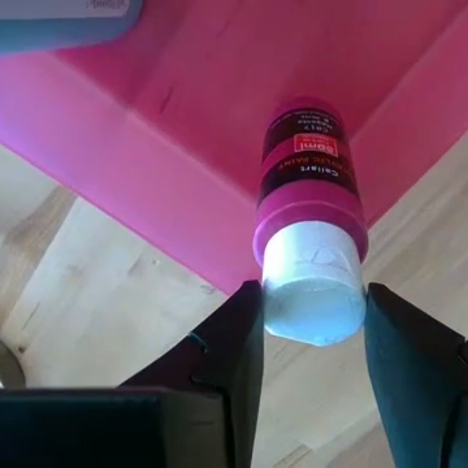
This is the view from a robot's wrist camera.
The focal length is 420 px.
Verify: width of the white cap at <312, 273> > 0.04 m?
Nope.
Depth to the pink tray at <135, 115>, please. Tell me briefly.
Measured from the camera, the pink tray at <135, 115> is 0.196 m away.
